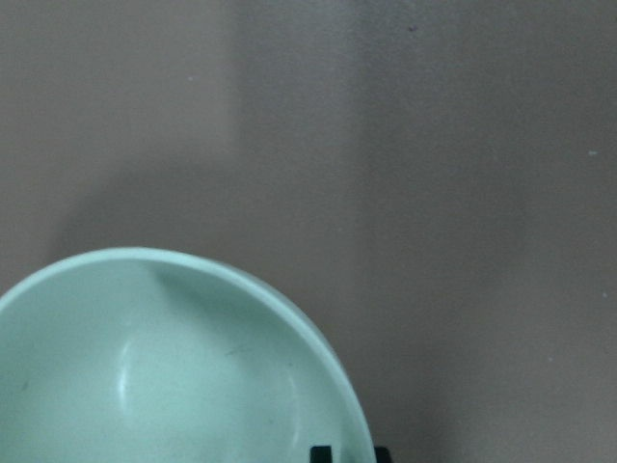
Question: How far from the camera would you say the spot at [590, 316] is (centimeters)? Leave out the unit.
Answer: 16.7

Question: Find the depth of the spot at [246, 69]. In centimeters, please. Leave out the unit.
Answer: 17.5

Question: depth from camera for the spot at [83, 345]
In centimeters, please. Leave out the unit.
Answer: 17.2

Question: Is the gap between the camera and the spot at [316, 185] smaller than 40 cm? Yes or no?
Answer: yes

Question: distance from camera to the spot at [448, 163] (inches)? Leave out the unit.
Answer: 6.6

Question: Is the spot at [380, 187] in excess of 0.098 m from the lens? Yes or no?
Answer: yes

